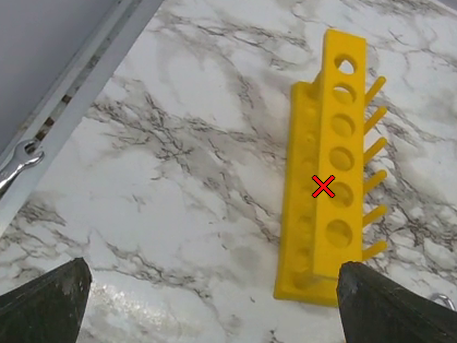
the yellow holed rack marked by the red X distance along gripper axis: 15.1 cm.
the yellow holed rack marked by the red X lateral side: Right.
